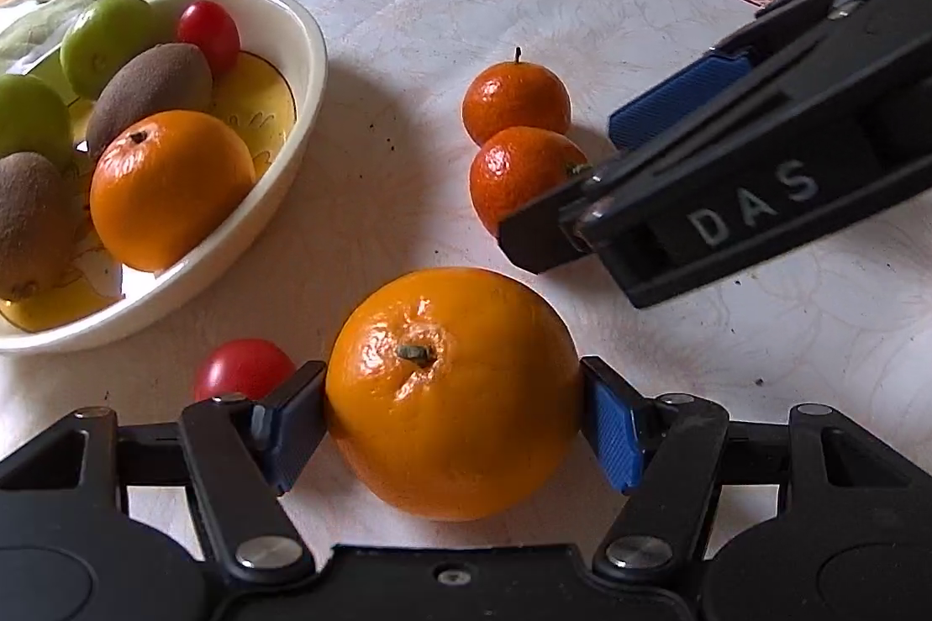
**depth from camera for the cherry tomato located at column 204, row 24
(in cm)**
About 25.5 centimeters

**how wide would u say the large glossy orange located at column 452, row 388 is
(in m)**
About 0.054 meters

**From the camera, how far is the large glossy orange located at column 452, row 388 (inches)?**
About 4.7 inches

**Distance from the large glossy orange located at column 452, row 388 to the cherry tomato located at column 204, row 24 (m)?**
About 0.214 meters

